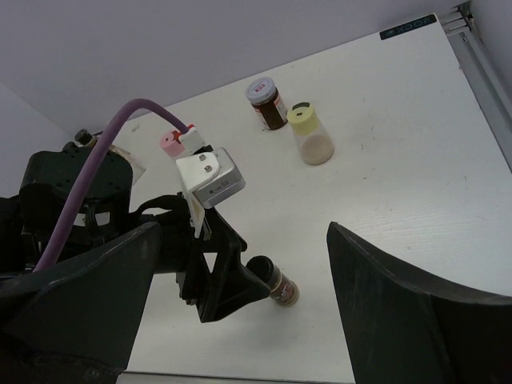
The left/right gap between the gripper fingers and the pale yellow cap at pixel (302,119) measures 0.079m right.
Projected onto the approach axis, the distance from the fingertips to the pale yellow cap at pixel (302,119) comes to 0.332m.
